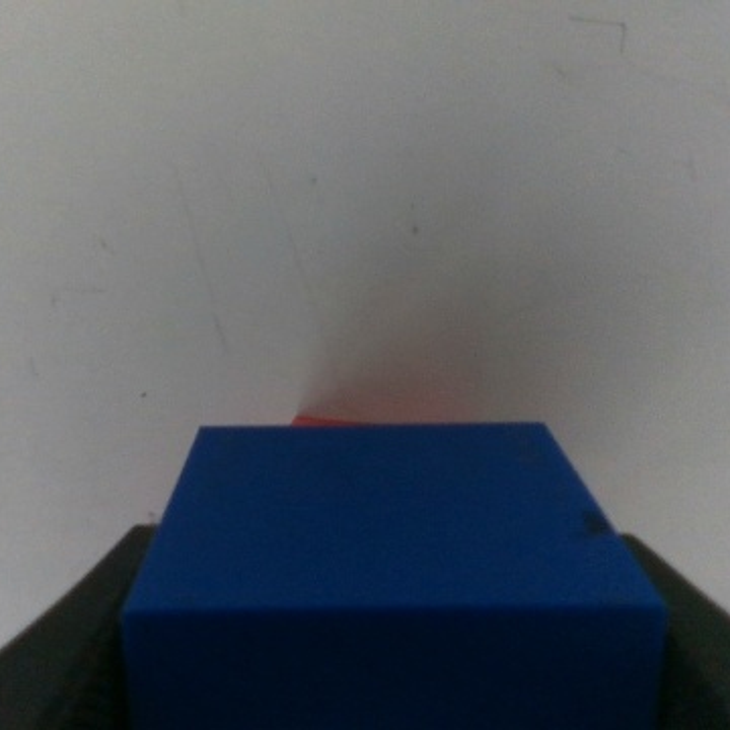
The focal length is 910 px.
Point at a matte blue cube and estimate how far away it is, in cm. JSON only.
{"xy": [394, 585], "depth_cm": 11.2}
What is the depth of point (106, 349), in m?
0.24
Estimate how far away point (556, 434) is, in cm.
24.2
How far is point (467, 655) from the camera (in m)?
0.11
